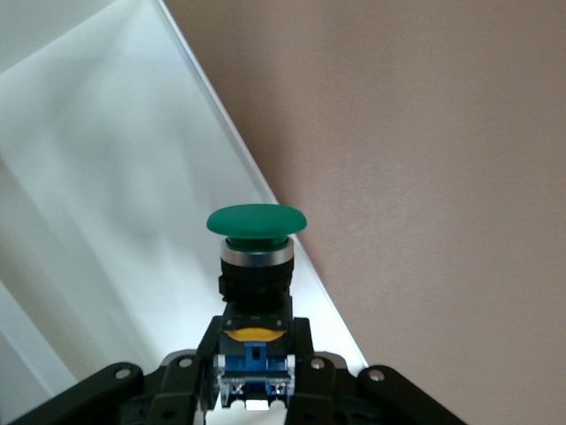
Locate a button with one point. Don't guess: give "unknown" if it isn't shown.
=> (256, 258)
how far between point (405, 307) and point (141, 162)
Reply in plain English.
=> In the real scene, point (405, 307) and point (141, 162) are separated by 9.4 inches, point to point.
Compare the depth of point (279, 358) and point (341, 99); which is closer to the camera? Reply in plain English.
=> Comparing how far point (279, 358) and point (341, 99) are from the camera, the nearer is point (279, 358).
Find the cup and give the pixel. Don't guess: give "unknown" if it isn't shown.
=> unknown
